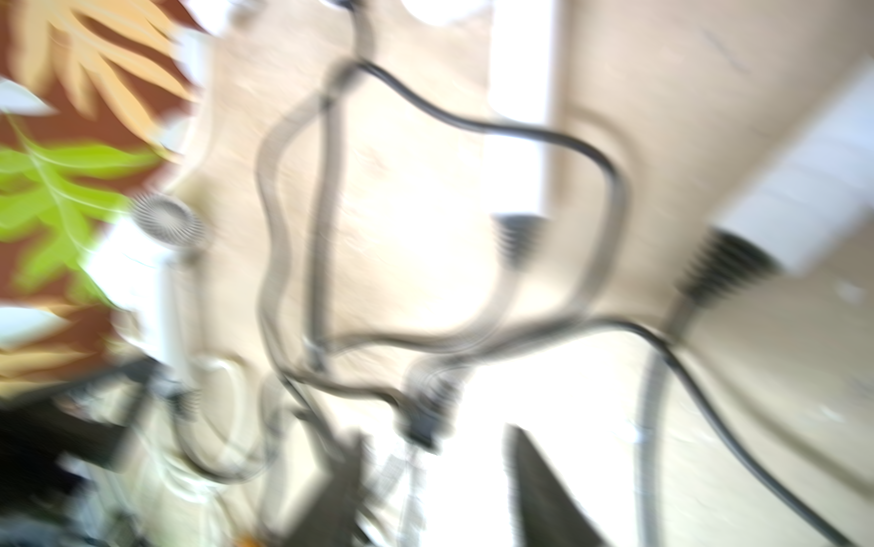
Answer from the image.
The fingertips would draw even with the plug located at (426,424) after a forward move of 2.8 inches.
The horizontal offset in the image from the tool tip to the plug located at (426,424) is 0.3 inches left.
